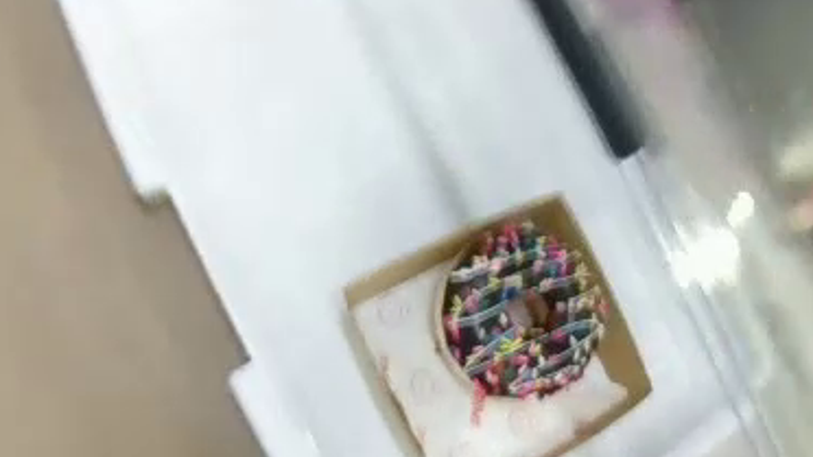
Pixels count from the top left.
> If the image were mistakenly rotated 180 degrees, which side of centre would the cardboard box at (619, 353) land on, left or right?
Left
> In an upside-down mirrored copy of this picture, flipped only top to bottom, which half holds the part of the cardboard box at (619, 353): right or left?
Right
